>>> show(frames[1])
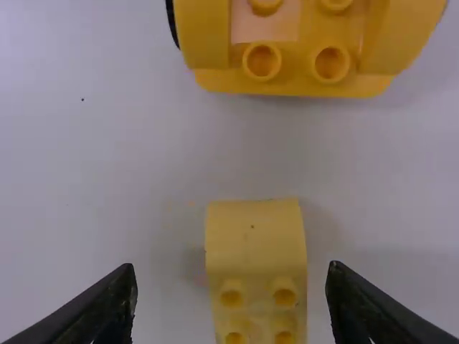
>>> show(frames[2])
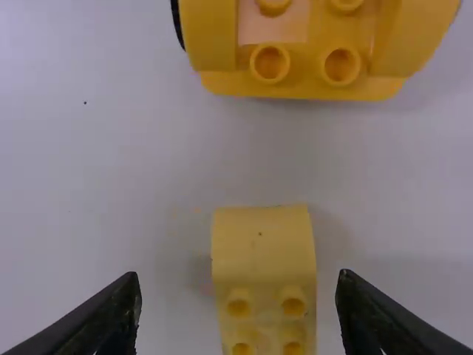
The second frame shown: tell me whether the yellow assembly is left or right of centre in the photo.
Right.

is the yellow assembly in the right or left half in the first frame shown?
Right.

